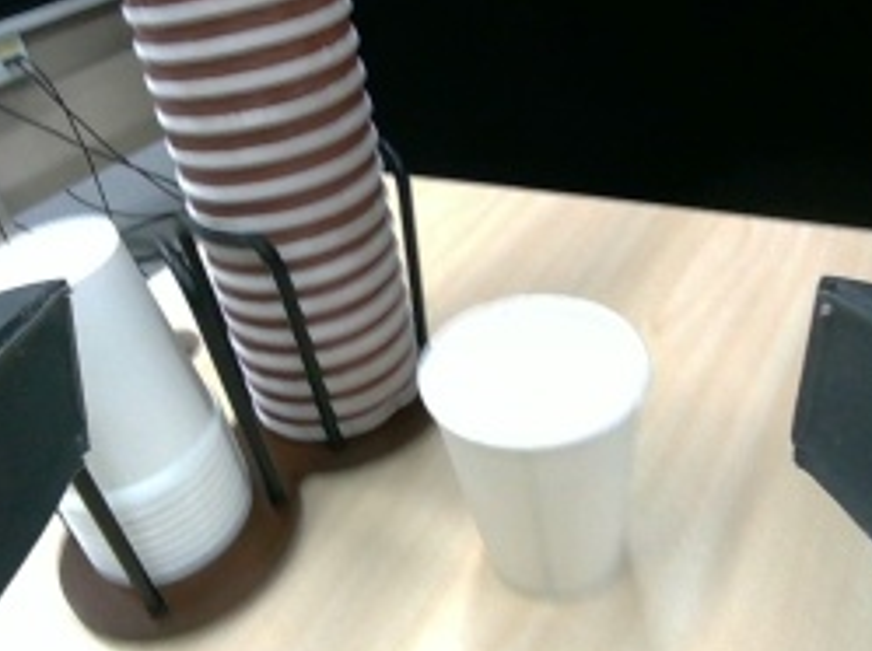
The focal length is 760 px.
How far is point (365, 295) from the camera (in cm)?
33.0
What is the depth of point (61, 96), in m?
1.634
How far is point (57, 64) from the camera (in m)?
1.624
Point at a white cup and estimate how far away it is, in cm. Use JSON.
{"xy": [541, 435], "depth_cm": 22.8}
